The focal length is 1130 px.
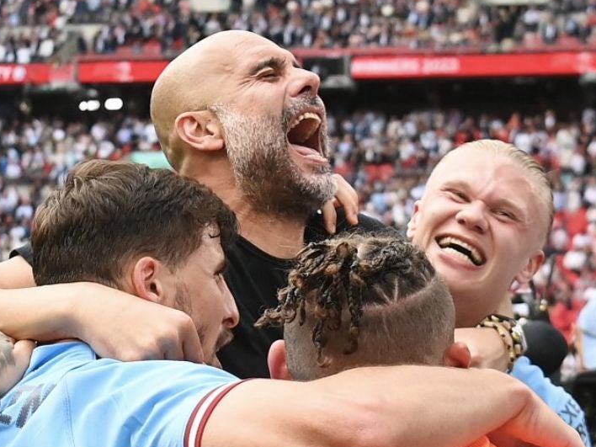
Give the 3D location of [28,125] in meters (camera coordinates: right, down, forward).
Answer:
(-6.17, -2.23, 25.63)

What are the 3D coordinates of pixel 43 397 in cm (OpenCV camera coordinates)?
(-38, 26, 166)

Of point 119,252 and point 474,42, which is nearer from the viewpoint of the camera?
point 119,252

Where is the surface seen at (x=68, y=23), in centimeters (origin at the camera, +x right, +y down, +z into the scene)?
(-541, -470, 2644)

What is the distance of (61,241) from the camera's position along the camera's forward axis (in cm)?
186

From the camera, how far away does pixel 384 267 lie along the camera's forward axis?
1.54 meters

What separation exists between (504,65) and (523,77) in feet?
3.35

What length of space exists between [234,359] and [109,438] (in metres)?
0.77

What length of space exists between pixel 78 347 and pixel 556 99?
80.4 feet

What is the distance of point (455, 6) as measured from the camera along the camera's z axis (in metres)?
25.1

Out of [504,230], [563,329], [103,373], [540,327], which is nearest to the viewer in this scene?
[103,373]

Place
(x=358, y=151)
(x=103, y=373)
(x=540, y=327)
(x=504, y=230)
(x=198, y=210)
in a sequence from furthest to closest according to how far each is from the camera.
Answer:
(x=358, y=151) → (x=540, y=327) → (x=504, y=230) → (x=198, y=210) → (x=103, y=373)

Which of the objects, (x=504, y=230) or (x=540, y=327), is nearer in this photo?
(x=504, y=230)

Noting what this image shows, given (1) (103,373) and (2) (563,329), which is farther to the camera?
(2) (563,329)

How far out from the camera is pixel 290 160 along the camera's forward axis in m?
2.46

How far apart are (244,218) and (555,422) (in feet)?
3.33

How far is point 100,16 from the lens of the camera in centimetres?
2658

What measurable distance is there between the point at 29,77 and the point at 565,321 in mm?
15993

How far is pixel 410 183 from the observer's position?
63.5ft

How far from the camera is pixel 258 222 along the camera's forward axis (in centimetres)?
250

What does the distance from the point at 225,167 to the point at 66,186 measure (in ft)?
2.24

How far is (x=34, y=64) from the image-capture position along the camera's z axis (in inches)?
1002

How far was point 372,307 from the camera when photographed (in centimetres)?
152
